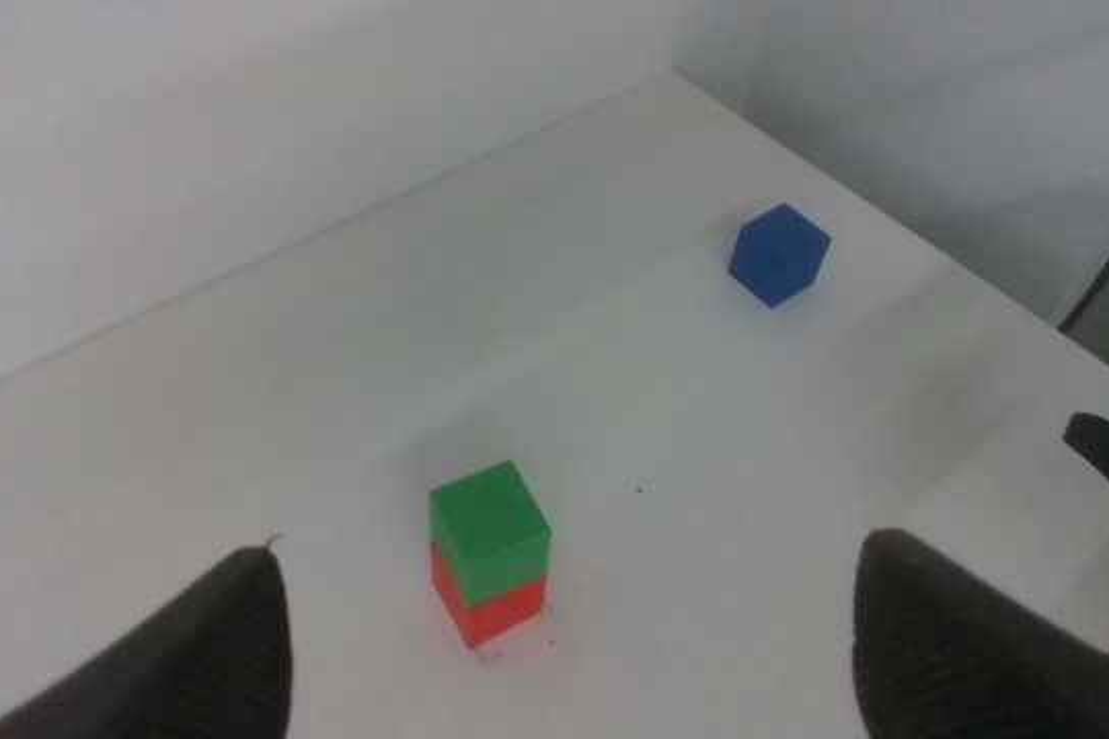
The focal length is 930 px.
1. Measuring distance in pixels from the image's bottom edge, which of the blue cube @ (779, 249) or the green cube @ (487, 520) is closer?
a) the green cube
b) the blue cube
a)
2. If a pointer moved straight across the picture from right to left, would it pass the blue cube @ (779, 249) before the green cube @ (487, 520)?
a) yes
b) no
a)
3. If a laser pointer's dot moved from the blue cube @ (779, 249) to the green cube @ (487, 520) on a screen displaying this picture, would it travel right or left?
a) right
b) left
b)
